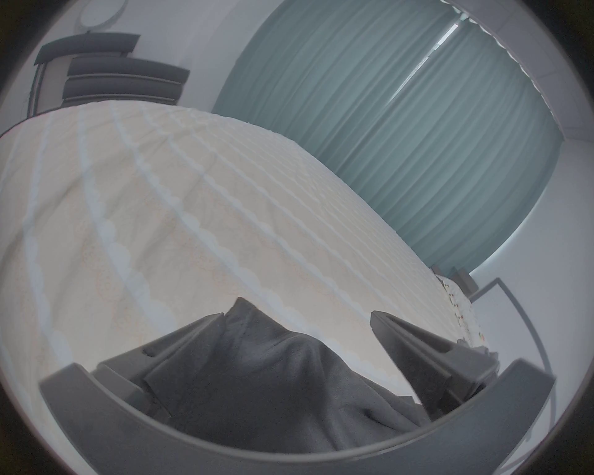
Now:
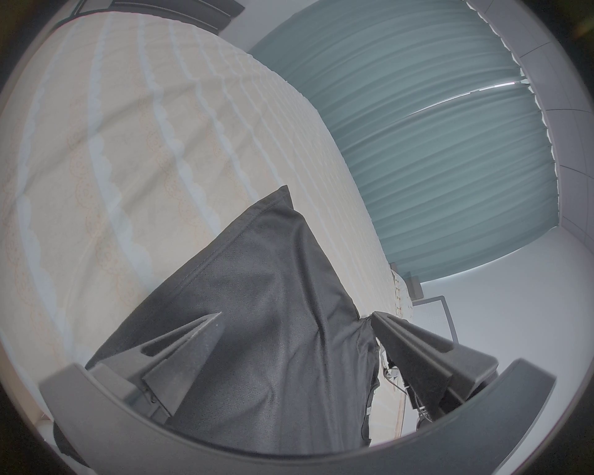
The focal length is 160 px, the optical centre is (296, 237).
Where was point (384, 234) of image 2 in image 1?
[414, 239]
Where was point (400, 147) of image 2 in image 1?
[392, 143]
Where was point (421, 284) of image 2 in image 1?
[471, 274]
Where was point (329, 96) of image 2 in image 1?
[302, 123]
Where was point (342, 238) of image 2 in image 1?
[380, 295]
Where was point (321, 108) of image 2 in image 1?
[299, 138]
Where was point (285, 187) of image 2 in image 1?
[252, 296]
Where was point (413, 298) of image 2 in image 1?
[469, 295]
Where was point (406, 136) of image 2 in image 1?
[393, 129]
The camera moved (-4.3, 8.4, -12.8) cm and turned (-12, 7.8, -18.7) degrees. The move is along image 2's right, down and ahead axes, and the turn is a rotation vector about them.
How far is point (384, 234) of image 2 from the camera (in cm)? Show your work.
Match in image 1: (414, 239)
Lens distortion: too large to triangulate
Depth ≈ 150.4 cm
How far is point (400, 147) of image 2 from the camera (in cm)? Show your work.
Match in image 1: (392, 143)
Lens distortion: too large to triangulate
Depth ≈ 112.5 cm
